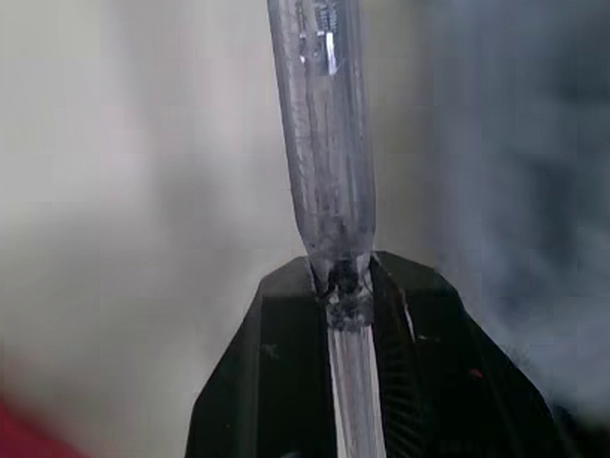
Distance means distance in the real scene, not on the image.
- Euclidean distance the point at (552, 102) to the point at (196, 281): 3 inches
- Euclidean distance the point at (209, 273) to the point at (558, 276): 3 inches
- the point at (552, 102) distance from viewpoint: 4 inches
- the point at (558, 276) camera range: 5 inches
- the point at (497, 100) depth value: 4 inches
